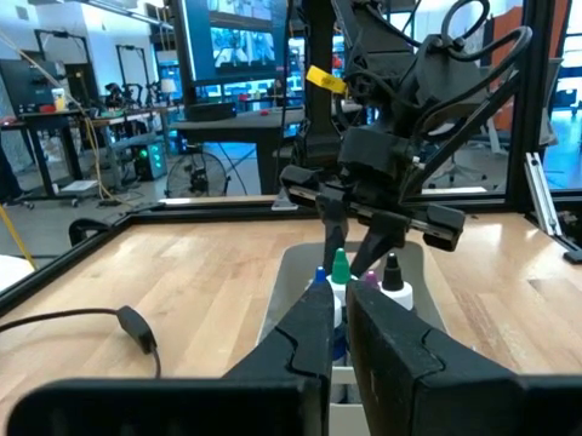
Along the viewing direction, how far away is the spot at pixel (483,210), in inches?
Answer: 27.5 inches
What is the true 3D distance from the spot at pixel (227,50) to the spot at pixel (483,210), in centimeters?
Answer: 97.9 centimeters
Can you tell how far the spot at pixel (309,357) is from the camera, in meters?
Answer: 0.064 meters
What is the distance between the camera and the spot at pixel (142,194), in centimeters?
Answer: 384.1 centimeters
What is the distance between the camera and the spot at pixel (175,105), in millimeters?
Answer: 4695 millimeters
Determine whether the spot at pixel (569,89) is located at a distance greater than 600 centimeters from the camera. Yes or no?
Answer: no
